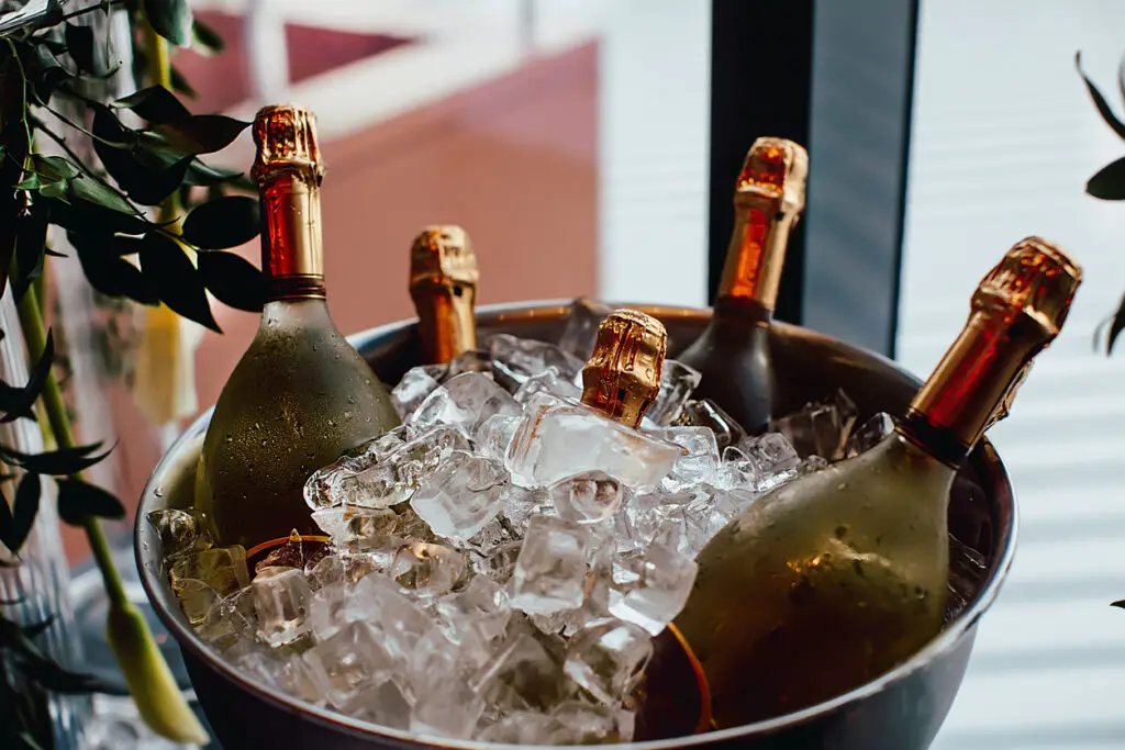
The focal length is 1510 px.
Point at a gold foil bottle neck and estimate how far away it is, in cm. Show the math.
Pixel: (444, 291)
Edges: (441, 225), (447, 361)
Size in the image = sqrt((447 - 441)**2 + (361 - 225)**2) = 136 px
Real size ~ 7.0 cm
Distance = focal length * real size / size in the image = 1510 * 7.0 / 136 = 77.7 cm
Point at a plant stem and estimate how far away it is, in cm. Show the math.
Pixel: (66, 439)
Edges: (24, 293), (119, 604)
Size in the image = sqrt((119 - 24)**2 + (604 - 293)**2) = 325 px
Real size ~ 16.4 cm
Distance = focal length * real size / size in the image = 1510 * 16.4 / 325 = 76.2 cm
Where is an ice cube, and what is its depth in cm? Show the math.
Pixel: (583, 448)
Edges: (514, 436), (676, 459)
Size in the image = sqrt((676 - 514)**2 + (459 - 436)**2) = 164 px
Real size ~ 6.7 cm
Distance = focal length * real size / size in the image = 1510 * 6.7 / 164 = 61.7 cm
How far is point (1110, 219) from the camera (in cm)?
112.4
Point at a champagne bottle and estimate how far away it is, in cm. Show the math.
Pixel: (865, 521)
Edges: (716, 719), (1068, 261)
Size in the image = sqrt((1068 - 716)**2 + (719 - 261)**2) = 578 px
Real size ~ 23.6 cm
Distance = focal length * real size / size in the image = 1510 * 23.6 / 578 = 61.7 cm
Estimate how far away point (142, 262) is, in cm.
67.0
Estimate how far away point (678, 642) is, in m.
0.608
